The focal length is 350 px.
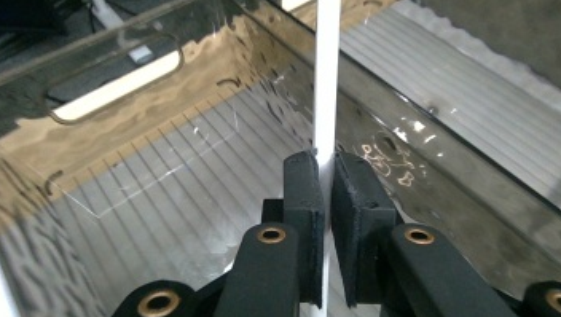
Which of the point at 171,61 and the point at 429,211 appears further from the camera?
the point at 171,61

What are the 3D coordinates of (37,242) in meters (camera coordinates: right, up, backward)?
(-0.109, -0.038, -0.158)

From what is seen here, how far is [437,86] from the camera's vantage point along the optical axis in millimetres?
268

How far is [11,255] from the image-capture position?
0.421 ft

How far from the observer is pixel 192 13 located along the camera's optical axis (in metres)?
0.217

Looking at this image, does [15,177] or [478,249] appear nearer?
[478,249]

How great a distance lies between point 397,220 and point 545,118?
24.6cm

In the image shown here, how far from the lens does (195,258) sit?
202 millimetres

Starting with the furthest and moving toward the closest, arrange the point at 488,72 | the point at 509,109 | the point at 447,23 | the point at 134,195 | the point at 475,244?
the point at 447,23, the point at 488,72, the point at 509,109, the point at 134,195, the point at 475,244

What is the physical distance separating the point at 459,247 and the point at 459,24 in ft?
0.704

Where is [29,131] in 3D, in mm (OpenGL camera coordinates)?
(-142, 15, -200)

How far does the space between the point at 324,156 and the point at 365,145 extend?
8.0 centimetres

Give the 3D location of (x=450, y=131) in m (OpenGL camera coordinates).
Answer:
(0.076, 0.012, -0.151)

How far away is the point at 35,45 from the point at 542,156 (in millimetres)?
1650

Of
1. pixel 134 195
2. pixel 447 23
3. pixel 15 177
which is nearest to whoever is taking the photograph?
pixel 15 177

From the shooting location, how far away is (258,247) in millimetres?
67

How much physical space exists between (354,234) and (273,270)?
24mm

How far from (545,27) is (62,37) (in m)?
1.583

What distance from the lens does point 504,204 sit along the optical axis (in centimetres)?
14.8

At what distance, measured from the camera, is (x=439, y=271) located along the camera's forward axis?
0.194ft

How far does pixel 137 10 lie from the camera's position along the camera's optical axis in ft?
4.753

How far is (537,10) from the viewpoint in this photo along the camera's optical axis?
0.232 m
